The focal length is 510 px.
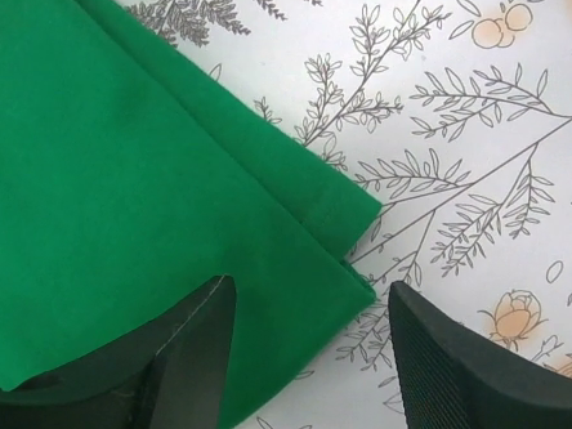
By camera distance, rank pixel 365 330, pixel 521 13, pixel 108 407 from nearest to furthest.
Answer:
pixel 108 407 → pixel 521 13 → pixel 365 330

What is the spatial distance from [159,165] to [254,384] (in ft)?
0.276

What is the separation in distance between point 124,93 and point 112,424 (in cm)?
12.0

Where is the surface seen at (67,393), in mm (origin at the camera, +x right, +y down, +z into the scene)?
(-29, 24, 68)

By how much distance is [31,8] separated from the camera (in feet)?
0.512

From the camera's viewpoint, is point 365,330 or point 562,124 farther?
point 365,330

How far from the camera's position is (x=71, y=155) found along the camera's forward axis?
16.6 cm

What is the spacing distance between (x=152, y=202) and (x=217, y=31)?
0.062 metres

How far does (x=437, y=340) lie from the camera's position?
0.306ft

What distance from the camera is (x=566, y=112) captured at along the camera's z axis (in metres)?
0.161

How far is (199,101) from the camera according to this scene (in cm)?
16.9

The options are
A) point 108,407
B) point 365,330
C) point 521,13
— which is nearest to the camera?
point 108,407

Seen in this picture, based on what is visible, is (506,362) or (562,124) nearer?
(506,362)

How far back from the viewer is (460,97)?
16.6 cm

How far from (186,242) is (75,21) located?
75 millimetres

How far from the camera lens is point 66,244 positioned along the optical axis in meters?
0.173

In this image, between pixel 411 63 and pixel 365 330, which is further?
pixel 365 330

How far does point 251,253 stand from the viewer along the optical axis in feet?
0.557

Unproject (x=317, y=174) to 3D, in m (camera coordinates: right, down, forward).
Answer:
(0.011, -0.013, 0.173)

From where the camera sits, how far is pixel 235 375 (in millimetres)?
179

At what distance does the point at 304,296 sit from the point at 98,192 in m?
0.077

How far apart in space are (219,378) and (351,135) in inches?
3.58

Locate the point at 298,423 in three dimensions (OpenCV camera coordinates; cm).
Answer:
(0.5, 8.4, 20.0)
